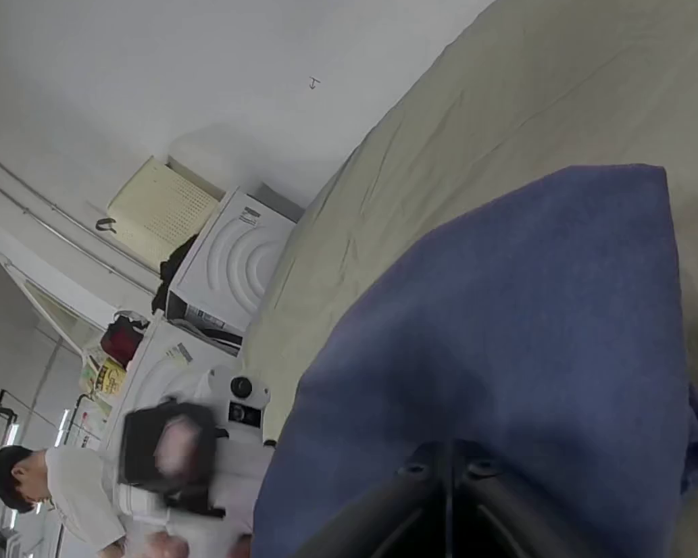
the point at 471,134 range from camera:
33 cm
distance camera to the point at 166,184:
173 cm
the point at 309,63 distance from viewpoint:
117 cm
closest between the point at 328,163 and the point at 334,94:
the point at 334,94
